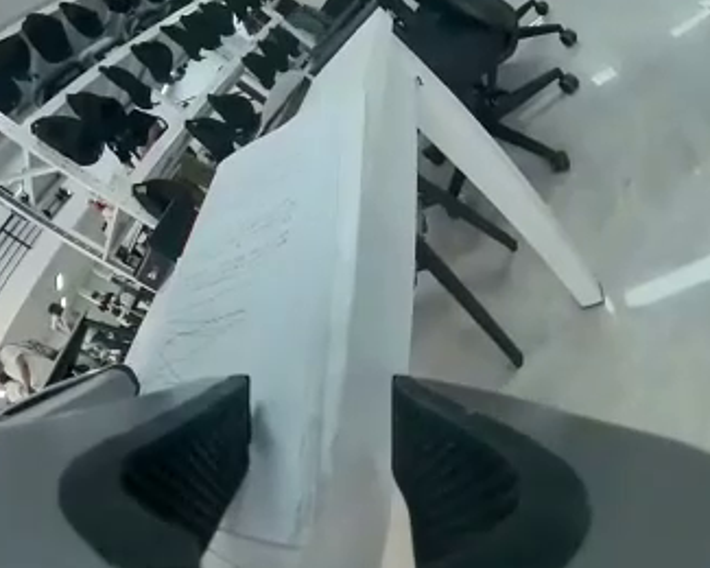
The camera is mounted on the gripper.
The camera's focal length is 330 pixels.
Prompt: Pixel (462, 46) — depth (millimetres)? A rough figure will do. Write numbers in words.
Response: seven hundred twenty-five millimetres

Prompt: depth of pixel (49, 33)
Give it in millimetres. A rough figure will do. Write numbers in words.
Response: six hundred ninety-six millimetres

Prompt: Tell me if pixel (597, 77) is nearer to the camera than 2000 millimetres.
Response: yes

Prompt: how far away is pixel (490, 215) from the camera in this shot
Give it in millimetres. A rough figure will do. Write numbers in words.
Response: nine hundred ninety-seven millimetres

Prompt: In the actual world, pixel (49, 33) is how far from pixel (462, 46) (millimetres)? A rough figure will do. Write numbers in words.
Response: one thousand four hundred eighty-three millimetres

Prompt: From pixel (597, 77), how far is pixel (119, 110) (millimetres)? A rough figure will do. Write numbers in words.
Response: one thousand six hundred seventy-four millimetres

